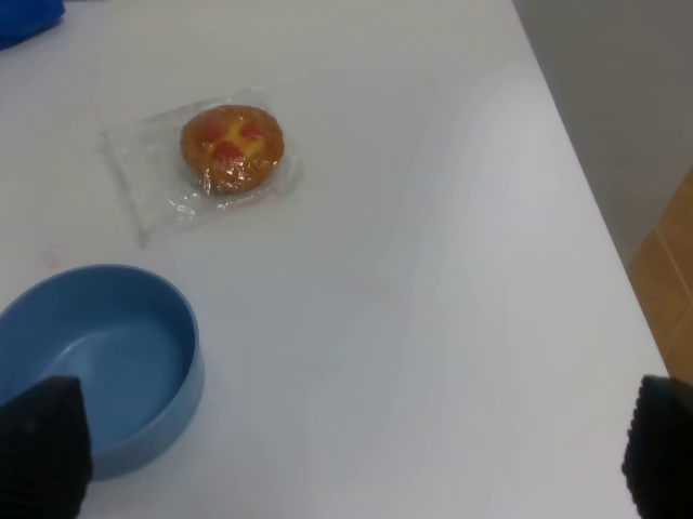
[request] Would you say the spot at (684,85) lies more than 1 metre from where the camera is?
[reply] No
[request] Please give distance of the spot at (684,85) from the spot at (433,80).
[reply] About 0.472 metres, straight-line.
[request] What distance is the spot at (277,302) from the camera at?
[reply] It's 0.421 metres away.
[request] Determine whether the spot at (234,186) is positioned farther from the camera than the spot at (167,394).
[reply] Yes
[request] How far is the spot at (47,22) from where the picture was taken?
[reply] 0.573 metres from the camera.
[request] What's the z-distance of the spot at (433,80) from the camera?
[reply] Depth: 0.559 metres.
[request] Let me know the depth of the spot at (167,338).
[reply] Approximately 0.392 metres.
